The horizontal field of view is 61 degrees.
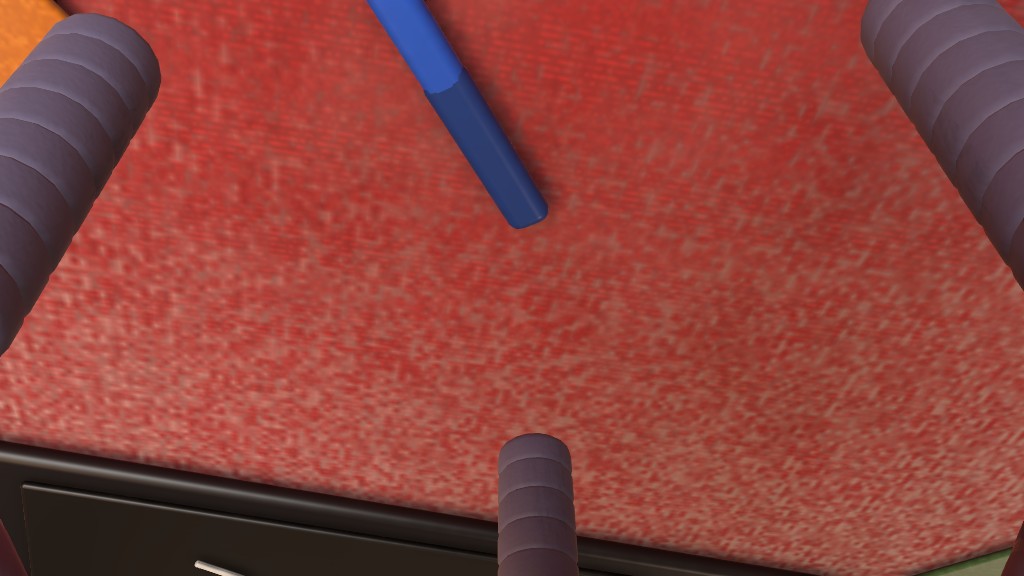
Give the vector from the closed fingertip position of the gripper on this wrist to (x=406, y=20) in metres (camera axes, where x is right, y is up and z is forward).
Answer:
(-0.026, 0.052, 0.078)

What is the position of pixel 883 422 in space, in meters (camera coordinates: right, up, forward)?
(0.138, -0.050, 0.325)

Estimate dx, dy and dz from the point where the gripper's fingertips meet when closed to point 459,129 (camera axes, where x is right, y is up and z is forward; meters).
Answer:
(-0.015, 0.030, 0.099)

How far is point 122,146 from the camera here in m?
0.100

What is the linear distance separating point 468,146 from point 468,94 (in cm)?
1.5

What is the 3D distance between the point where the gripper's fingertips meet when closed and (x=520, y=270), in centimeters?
14.3

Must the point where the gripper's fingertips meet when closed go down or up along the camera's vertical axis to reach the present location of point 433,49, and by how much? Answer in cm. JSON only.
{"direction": "up", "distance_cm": 4.7}

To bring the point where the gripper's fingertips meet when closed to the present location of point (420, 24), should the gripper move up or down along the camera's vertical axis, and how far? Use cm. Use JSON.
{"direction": "up", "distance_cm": 5.2}

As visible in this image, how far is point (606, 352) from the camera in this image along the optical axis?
29.8 cm

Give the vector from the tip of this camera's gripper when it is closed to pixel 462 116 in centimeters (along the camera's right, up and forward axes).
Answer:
(-1.4, 3.3, 9.6)

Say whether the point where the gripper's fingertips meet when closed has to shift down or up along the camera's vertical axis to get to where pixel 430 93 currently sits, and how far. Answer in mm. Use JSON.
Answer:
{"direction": "up", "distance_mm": 38}

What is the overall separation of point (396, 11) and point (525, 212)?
6.7cm

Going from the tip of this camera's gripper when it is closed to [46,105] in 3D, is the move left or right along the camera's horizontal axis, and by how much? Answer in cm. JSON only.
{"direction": "left", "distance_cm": 4.9}

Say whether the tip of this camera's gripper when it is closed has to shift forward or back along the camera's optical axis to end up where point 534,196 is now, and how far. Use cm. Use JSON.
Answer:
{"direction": "forward", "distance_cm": 11.5}

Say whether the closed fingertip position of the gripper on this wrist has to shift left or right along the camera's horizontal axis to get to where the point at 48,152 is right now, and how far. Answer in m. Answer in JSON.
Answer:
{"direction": "left", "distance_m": 0.047}

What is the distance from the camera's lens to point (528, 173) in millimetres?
242

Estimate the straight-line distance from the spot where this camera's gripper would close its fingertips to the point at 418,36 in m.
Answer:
0.098

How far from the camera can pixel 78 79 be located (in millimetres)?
96

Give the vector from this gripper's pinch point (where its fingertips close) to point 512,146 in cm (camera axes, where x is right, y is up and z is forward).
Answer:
(-0.1, 2.7, 10.7)
